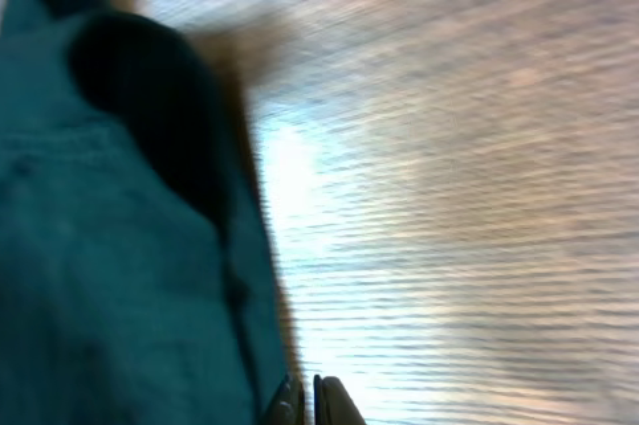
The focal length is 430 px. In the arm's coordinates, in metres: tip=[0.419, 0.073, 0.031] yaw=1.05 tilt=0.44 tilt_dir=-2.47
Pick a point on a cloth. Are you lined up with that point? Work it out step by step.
Cloth: pixel (90, 352)
Going straight down, the gripper lands at: (374, 316)
Error right in the image ≈ -0.124 m
Error up in the image ≈ -0.039 m
Image right, in the arm's axes = (cos(yaw), sin(yaw)) = (cos(1.05), sin(1.05)) = (0.498, 0.867)
Image up, in the arm's axes = (-sin(yaw), cos(yaw)) = (-0.867, 0.498)
Move = error right * image right + error up * image up = -0.124 * (0.498, 0.867) + (-0.039) * (-0.867, 0.498) = (-0.028, -0.127) m
New position = tip + move = (0.419, 0.073) + (-0.028, -0.127) = (0.391, -0.054) m
Distance to move = sqrt((-0.028)^2 + (-0.127)^2) = 0.130 m
Lined up (within 0.02 m)? 0.130 >= 0.02, so no
